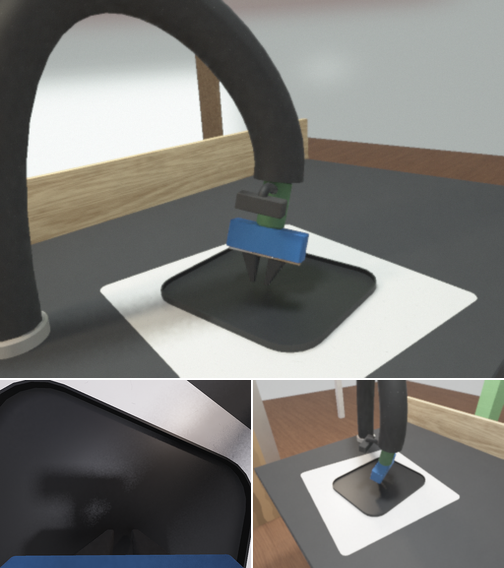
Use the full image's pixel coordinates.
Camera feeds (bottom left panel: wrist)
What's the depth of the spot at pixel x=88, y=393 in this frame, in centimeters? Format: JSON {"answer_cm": 14}
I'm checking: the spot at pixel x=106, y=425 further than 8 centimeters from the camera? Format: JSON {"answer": true}
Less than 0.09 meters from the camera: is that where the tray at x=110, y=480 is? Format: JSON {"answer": false}
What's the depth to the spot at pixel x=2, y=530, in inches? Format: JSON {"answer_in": 4}
